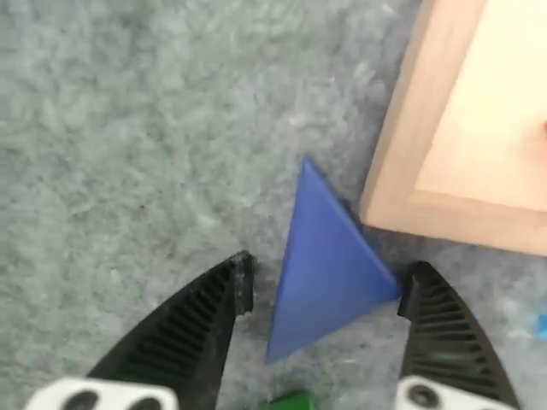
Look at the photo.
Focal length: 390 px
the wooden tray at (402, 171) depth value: 9.8 cm
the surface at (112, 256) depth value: 11.8 cm
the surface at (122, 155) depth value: 10.3 cm
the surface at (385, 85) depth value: 9.7 cm
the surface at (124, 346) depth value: 8.4 cm
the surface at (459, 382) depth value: 7.8 cm
